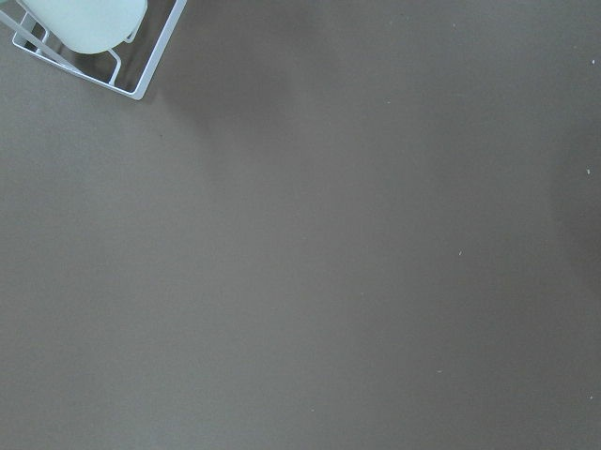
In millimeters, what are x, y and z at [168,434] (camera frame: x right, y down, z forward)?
(-114, 179, 377)

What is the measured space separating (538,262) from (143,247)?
1.127 ft

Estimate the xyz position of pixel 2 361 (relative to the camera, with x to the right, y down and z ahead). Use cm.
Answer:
(-26.9, 12.1, 39.1)

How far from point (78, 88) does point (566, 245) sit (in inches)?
18.04

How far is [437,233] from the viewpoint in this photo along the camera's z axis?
0.377 m

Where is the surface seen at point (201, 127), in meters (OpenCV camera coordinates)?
(-0.090, -0.091, 0.397)

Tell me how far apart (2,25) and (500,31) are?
46.6 centimetres

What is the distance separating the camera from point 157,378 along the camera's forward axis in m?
0.381

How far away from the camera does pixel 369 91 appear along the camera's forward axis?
0.390 meters

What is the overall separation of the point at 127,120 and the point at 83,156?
5.2 cm

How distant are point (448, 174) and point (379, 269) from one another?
0.335 feet

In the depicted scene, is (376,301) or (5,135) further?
(5,135)

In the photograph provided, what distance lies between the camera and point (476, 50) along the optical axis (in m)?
0.387

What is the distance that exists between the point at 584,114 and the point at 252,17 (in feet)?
1.008

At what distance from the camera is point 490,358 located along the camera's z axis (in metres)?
0.366

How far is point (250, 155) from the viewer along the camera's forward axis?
39.2 centimetres

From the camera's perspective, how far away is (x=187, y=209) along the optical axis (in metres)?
0.392

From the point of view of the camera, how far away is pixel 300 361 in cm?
37.5

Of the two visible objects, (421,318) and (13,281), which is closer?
(421,318)

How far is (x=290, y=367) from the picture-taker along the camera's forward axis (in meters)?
0.375

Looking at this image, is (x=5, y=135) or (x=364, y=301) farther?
(x=5, y=135)
